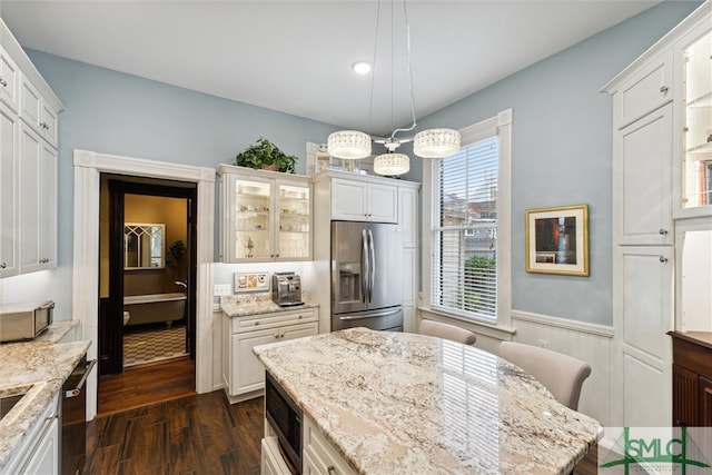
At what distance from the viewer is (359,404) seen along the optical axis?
1209 millimetres

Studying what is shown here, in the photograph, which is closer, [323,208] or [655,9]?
[655,9]

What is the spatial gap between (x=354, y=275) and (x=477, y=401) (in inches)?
87.4

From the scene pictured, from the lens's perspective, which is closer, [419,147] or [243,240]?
[419,147]

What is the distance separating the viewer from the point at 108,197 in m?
3.84

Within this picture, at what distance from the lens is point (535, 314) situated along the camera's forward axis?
271cm

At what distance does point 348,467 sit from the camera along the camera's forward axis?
40.6 inches

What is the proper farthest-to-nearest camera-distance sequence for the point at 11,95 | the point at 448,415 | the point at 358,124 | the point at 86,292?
the point at 358,124, the point at 86,292, the point at 11,95, the point at 448,415

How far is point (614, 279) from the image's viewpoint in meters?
2.17

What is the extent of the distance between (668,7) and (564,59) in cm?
62

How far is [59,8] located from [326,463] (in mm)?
3222

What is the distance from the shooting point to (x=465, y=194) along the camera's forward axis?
341cm

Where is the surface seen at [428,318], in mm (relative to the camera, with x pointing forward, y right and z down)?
(3787, 902, 1006)

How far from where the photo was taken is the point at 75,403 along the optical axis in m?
1.69

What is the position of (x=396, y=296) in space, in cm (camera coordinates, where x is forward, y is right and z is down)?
(369, 49, 71)

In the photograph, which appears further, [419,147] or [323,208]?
[323,208]

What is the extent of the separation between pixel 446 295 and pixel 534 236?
126 cm

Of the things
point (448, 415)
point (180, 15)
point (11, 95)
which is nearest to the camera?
point (448, 415)

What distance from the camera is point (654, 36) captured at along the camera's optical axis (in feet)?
6.77

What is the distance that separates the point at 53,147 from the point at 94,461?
2.43m

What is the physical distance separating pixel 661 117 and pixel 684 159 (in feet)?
0.95

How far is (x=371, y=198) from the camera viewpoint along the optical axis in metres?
3.59

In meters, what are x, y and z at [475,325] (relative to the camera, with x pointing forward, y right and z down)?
(3.20, 1.25, 0.92)
